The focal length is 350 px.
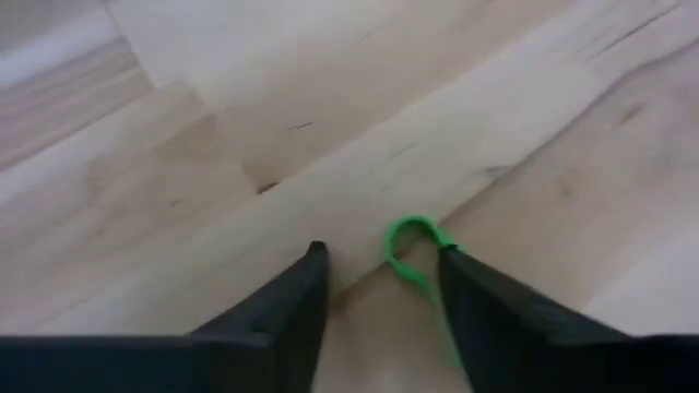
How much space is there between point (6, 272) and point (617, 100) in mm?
190

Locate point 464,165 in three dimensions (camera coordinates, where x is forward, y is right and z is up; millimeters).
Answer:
(110, 35, 11)

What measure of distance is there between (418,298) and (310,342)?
1.52 inches

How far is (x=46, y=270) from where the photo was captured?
0.095 metres

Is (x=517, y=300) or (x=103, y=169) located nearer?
(x=517, y=300)

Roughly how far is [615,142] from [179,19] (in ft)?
0.465

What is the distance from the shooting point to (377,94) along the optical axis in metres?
0.107

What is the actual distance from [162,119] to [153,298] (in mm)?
50

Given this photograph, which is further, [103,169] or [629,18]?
[629,18]

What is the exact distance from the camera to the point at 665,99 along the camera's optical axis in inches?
4.67

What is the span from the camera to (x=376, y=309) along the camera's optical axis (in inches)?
4.13

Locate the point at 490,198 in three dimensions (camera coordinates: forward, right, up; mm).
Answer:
(110, 43, 1)

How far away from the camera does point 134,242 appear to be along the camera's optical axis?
3.85 inches

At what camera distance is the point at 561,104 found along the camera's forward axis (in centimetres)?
11.4

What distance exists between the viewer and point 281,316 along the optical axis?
6.4cm

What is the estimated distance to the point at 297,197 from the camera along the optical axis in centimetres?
10.3

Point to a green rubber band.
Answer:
[413, 223]
